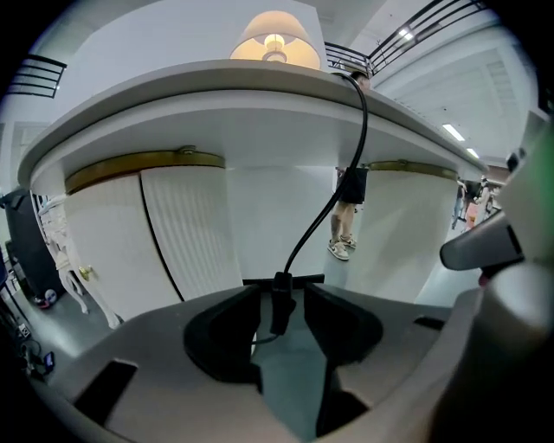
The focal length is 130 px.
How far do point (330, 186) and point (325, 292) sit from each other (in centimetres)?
64.1

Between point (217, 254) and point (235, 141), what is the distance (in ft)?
0.72

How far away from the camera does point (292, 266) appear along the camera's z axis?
0.78 meters

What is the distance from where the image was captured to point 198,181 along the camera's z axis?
0.651 feet

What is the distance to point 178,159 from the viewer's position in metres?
0.16

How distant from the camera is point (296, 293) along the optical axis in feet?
2.45

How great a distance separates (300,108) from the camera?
0.08 m

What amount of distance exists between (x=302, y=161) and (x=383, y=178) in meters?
0.26

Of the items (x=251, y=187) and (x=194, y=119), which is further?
(x=251, y=187)

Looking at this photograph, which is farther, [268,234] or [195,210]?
[268,234]

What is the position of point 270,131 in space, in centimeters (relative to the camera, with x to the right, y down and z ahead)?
(-1.0, -10.6, 13.7)

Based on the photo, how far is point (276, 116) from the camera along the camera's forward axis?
0.311ft

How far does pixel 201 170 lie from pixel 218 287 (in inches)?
9.65

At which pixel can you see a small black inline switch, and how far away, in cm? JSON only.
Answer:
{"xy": [280, 303], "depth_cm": 9.2}

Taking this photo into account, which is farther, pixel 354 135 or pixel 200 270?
pixel 200 270

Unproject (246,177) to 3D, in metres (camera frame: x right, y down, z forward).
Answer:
(-0.154, -0.205, 0.590)

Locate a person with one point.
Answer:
[347, 216]

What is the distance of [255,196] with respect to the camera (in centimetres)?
62.3

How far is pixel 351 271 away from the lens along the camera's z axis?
46.5 cm
